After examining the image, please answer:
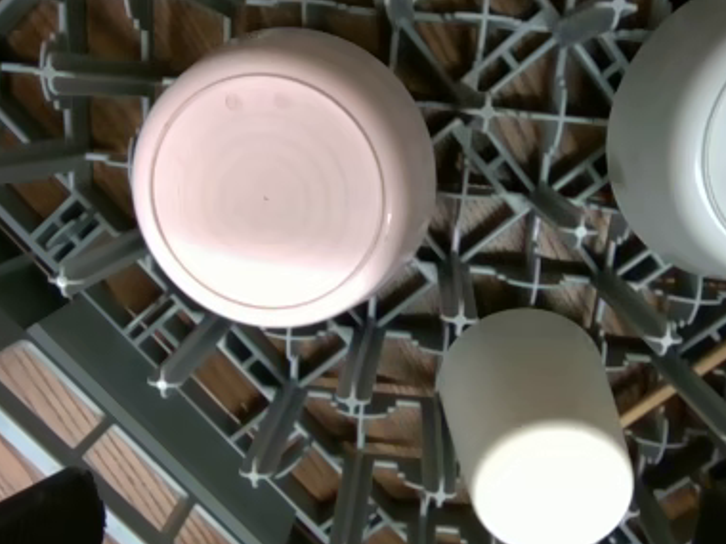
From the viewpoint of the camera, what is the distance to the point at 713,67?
192 millimetres

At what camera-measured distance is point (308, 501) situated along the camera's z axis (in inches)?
13.46

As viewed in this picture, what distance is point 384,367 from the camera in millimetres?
323

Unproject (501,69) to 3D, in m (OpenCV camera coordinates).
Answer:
(0.061, -0.089, 0.271)

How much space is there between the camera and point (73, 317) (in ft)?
0.99

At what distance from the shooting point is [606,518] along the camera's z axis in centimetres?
21.0

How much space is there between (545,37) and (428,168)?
0.09 metres

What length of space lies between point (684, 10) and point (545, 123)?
7.0cm

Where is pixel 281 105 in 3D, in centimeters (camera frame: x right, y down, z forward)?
(-2.6, -5.4, 20.4)

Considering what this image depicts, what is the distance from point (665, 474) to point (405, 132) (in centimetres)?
23.3

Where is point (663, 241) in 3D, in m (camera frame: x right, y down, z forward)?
(0.118, -0.012, 0.235)

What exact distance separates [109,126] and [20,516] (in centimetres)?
25.7

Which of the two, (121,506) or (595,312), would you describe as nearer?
(121,506)

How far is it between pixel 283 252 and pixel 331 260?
0.66 inches

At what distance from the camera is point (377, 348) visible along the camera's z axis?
0.30m

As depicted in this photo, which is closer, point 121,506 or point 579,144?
point 121,506

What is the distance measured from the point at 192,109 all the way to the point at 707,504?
0.18m

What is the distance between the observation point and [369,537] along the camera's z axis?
345mm

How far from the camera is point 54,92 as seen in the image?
222 millimetres

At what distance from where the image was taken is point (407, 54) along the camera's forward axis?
10.80 inches

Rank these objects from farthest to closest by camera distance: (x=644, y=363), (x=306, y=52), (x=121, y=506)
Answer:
(x=644, y=363) > (x=121, y=506) > (x=306, y=52)

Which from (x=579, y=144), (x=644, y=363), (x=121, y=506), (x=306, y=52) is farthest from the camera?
(x=644, y=363)

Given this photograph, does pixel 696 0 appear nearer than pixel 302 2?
Yes
